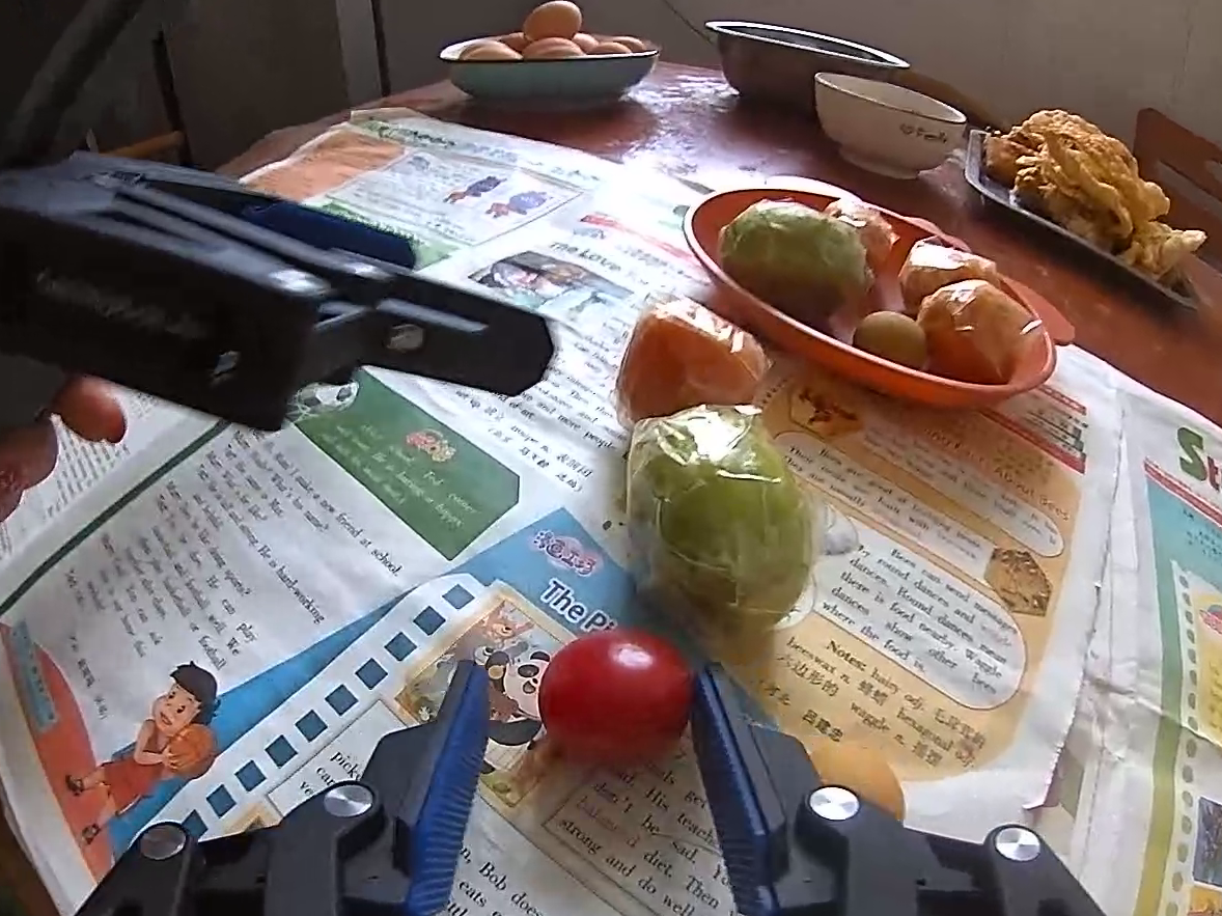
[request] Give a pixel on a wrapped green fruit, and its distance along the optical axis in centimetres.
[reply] 717,526, 12 cm
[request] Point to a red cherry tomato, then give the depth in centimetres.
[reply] 615,697, 11 cm
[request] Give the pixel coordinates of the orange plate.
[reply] 1028,370
